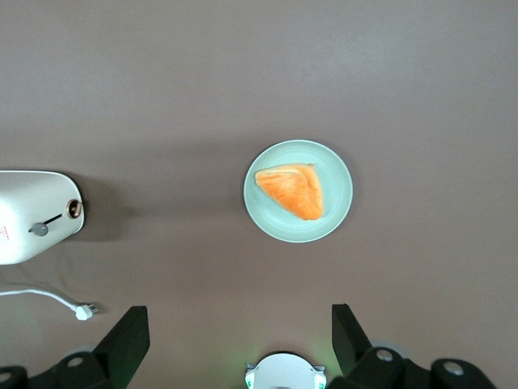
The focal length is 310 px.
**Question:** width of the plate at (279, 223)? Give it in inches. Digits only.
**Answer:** 8.0

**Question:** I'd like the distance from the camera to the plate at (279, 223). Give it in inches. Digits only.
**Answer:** 24.2

